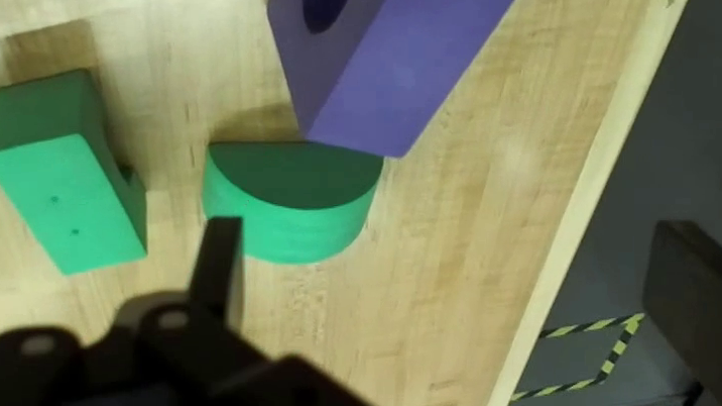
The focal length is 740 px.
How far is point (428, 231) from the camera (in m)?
0.400
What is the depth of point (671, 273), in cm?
15.0
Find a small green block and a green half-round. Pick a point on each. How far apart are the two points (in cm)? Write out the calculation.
Small green block: at (71, 193), depth ≈ 27.7 cm
Green half-round: at (296, 219), depth ≈ 30.5 cm
Gap across the image ≈ 8.5 cm
Depth gap = 30.5 - 27.7 = 2.8 cm
Straight-line distance = sqrt(gap across the image^2 + depth gap^2) = sqrt(8.5^2 + 2.8^2) = 8.9 cm
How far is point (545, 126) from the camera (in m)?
0.362
